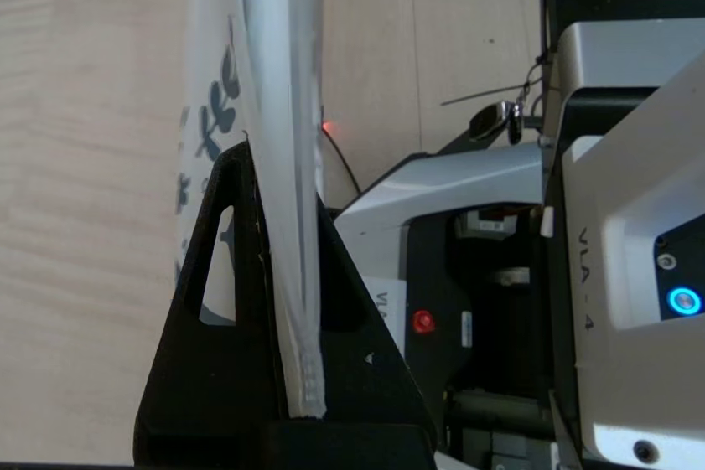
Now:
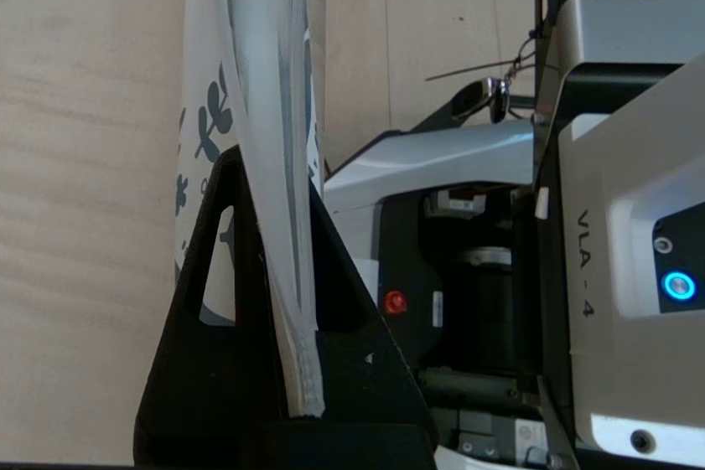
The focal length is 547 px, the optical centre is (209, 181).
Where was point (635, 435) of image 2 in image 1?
[638, 445]
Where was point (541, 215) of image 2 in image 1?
[546, 234]
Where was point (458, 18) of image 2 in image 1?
[487, 41]
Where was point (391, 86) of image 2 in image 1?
[421, 109]
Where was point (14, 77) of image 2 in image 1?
[51, 116]
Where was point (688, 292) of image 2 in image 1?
[694, 308]
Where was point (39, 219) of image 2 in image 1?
[71, 235]
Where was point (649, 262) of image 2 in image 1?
[648, 277]
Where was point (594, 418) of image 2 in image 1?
[597, 428]
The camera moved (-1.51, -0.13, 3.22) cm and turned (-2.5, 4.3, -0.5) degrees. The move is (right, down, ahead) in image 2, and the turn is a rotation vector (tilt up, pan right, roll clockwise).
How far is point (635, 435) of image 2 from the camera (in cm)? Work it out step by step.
Same point in image 1: (638, 445)
Lens distortion: small
Corrected for the turn = (638, 445) rotated by (2.5, -4.3, 0.5) degrees = (566, 407)
Disparity in x = 566 - 635 = -69 px
Pixels from centre = 566 - 209 = 357 px
Depth = (focal length * move right - pixels from centre * move ahead) / disparity = (547 * (-1.51) - 357 * 3.22) / (-69) = (-825.97 - 1149.54) / (-69) = -1975.51 / (-69) = 28.6 cm
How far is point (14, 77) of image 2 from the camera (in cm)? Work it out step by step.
Same point in image 1: (51, 116)
Lens distortion: small
Corrected for the turn = (51, 116) rotated by (2.5, -4.3, 0.5) degrees = (5, 88)
Disparity in y = 88 - 77 = 11 px
Pixels from centre = 88 - 181 = -93 px
Depth = (focal length * move down - pixels from centre * move ahead) / disparity = (547 * (-0.13) - (-93) * 3.22) / 11 = (-71.11 - (-299.46)) / 11 = 228.35 / 11 = 20.8 cm
